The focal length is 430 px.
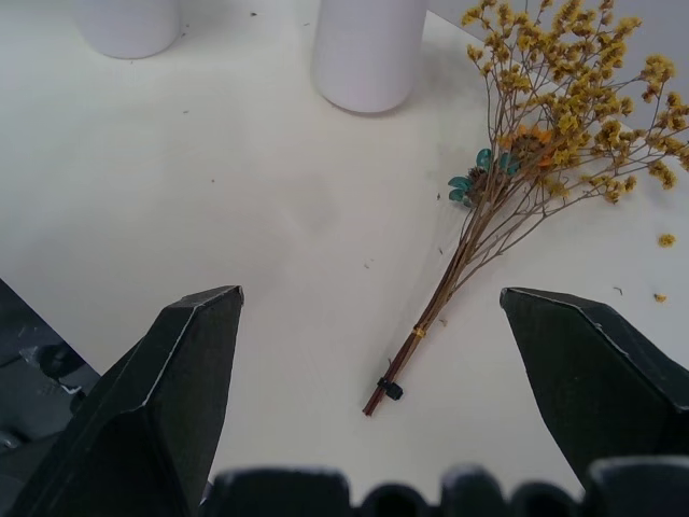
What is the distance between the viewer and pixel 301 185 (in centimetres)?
30.8

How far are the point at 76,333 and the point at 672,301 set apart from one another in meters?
0.401

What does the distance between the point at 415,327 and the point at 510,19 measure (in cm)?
22.6

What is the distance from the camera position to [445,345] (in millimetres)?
271

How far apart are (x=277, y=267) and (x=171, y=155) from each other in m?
0.114

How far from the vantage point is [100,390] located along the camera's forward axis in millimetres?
61

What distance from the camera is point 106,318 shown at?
0.806 ft

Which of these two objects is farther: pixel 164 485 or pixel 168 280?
pixel 168 280

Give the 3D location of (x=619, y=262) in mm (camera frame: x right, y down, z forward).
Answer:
(210, 4, 316)

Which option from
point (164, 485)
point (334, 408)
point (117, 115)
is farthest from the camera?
point (117, 115)

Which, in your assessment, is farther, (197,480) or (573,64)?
(573,64)

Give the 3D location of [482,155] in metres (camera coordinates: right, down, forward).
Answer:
(0.099, -0.070, 0.292)

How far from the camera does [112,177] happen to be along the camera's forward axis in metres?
0.286

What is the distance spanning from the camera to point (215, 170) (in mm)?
302

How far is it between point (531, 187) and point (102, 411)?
323 millimetres

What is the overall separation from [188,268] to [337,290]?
9.5 cm

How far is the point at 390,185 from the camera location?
320 mm

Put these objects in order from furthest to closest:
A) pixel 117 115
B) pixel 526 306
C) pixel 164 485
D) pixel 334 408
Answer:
pixel 117 115
pixel 334 408
pixel 526 306
pixel 164 485

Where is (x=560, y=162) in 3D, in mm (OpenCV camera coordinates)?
(152, -65, 290)

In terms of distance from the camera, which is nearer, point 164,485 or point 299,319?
point 164,485

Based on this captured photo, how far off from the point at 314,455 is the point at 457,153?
0.246 metres

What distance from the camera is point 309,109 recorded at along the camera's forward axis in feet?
1.120

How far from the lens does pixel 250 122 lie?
1.070 feet
